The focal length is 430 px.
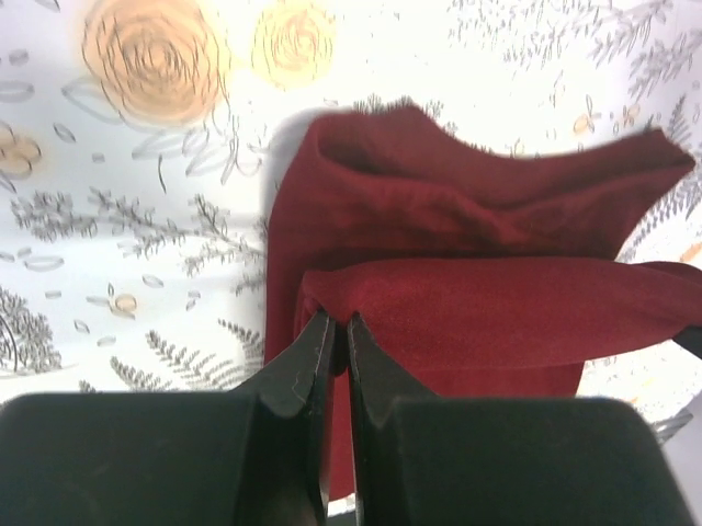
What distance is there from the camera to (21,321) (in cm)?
15.6

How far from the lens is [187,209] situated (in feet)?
0.509

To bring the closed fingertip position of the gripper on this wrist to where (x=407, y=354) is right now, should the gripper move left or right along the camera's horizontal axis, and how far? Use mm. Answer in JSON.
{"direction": "right", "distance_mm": 26}

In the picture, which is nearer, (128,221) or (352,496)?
(128,221)

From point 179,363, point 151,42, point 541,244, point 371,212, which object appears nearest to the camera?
point 151,42

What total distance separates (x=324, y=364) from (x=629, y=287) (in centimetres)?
15.4

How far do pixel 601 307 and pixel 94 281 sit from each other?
0.662 ft

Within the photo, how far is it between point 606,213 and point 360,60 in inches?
6.40

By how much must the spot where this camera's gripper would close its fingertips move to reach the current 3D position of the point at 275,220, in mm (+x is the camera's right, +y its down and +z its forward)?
(-25, -36, 19)

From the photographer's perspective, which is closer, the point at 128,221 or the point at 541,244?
the point at 128,221

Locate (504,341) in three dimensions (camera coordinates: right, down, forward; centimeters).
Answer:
(6.3, 2.9, 16.7)

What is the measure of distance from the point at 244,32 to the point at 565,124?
0.153m

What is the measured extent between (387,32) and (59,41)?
3.86 inches

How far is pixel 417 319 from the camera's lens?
15.6 cm

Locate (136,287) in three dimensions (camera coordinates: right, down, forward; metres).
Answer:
(-0.080, 0.008, 0.166)

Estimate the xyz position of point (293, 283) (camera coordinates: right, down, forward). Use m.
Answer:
(-0.021, 0.007, 0.184)

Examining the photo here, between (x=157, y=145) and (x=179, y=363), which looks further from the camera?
(x=179, y=363)

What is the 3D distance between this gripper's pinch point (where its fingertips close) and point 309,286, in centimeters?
1.5

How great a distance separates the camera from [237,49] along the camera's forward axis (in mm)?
131

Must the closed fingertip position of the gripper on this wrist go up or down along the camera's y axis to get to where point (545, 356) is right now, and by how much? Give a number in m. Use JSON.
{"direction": "down", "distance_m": 0.019}

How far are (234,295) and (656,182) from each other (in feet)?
0.730

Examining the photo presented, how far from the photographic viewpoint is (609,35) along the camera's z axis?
180 millimetres

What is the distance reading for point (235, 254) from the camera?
0.572 ft

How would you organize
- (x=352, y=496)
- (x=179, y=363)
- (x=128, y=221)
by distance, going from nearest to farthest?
(x=128, y=221)
(x=179, y=363)
(x=352, y=496)

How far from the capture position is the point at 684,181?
269 millimetres

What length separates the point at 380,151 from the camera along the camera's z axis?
167mm

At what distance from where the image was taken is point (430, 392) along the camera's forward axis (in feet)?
0.253
